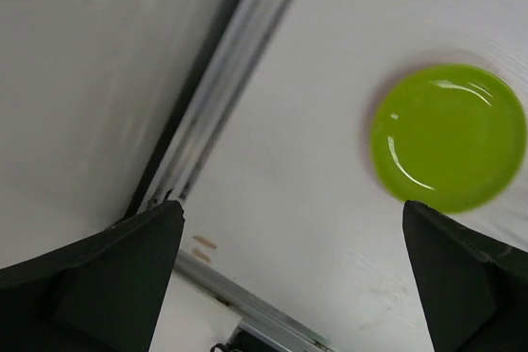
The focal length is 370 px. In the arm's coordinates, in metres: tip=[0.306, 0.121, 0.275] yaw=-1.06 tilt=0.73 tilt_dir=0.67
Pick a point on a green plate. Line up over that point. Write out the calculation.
Green plate: pixel (449, 135)
Spot straight below the gripper: (331, 141)
Offset right in the image ≈ 0.120 m
Offset up in the image ≈ 0.008 m
Image right, in the arm's axes = (cos(yaw), sin(yaw)) = (cos(-1.06), sin(-1.06)) = (0.489, -0.872)
Image up, in the arm's axes = (-sin(yaw), cos(yaw)) = (0.872, 0.489)
Move = offset right × image right + offset up × image up = 0.120 × (0.489, -0.872) + 0.008 × (0.872, 0.489) = (0.066, -0.101) m
New position = tip + move = (0.306, 0.121) + (0.066, -0.101) = (0.372, 0.020) m
Length of the move = √(0.066² + (-0.101)²) = 0.121 m
Lined up before moving (within 0.02 m)? 0.121 ≥ 0.02, so no
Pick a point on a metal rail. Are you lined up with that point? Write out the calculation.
Metal rail: pixel (236, 58)
Spot straight below the gripper: (331, 141)
Offset right in the image ≈ -0.106 m
Offset up in the image ≈ 0.091 m
Image right, in the arm's axes = (cos(yaw), sin(yaw)) = (cos(-1.06), sin(-1.06)) = (0.489, -0.872)
Image up, in the arm's axes = (-sin(yaw), cos(yaw)) = (0.872, 0.489)
Move = offset right × image right + offset up × image up = -0.106 × (0.489, -0.872) + 0.091 × (0.872, 0.489) = (0.028, 0.137) m
New position = tip + move = (0.306, 0.121) + (0.028, 0.137) = (0.334, 0.258) m
Length of the move = √(0.028² + 0.137²) = 0.140 m
Lined up (within 0.02 m)? 0.140 ≥ 0.02, so no
